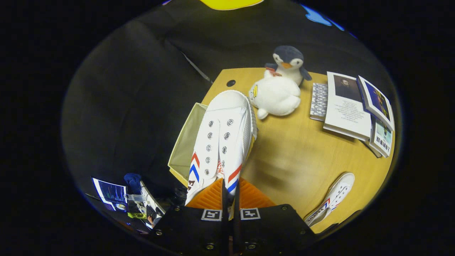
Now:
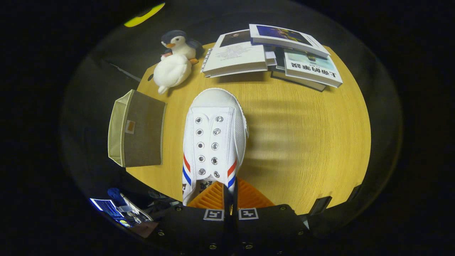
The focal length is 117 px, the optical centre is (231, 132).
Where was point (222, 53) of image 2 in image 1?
[340, 107]
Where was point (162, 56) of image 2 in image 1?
[267, 72]
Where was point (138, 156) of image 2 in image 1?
hidden
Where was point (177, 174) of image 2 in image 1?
hidden
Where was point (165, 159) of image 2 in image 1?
hidden
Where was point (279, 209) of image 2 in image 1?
on the gripper
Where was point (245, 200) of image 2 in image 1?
on the gripper
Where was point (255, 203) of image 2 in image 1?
on the gripper
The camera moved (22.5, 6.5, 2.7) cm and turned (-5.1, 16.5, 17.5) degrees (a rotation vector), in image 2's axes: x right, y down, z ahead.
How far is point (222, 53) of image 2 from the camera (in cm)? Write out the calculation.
Same point in image 1: (340, 107)
Lens distortion: too large to triangulate
Depth by eye ≈ 25.0 cm
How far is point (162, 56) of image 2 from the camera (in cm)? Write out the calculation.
Same point in image 1: (267, 72)
Lens distortion: too large to triangulate
Depth by eye ≈ 30.5 cm
